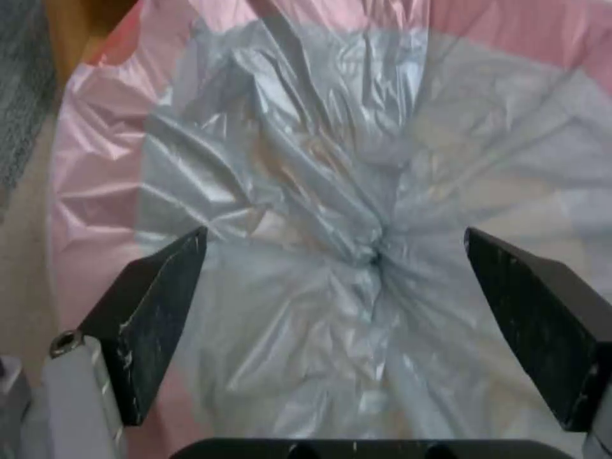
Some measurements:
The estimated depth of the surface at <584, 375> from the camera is 6.9 centimetres.
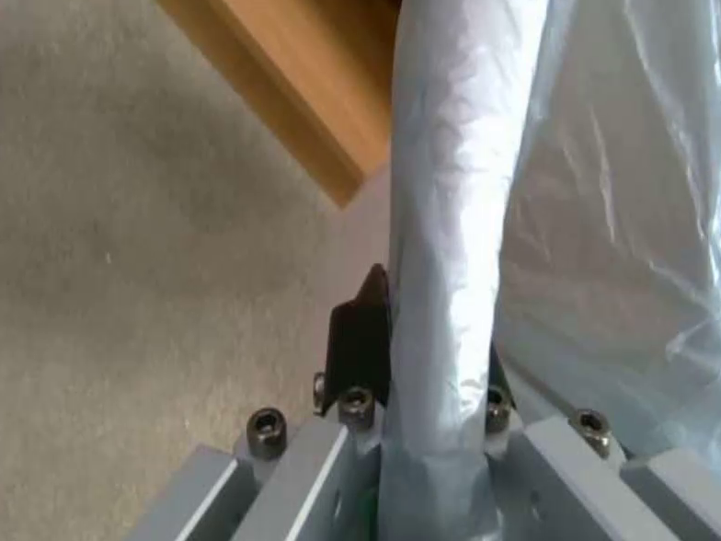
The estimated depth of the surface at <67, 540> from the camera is 27.7 centimetres.
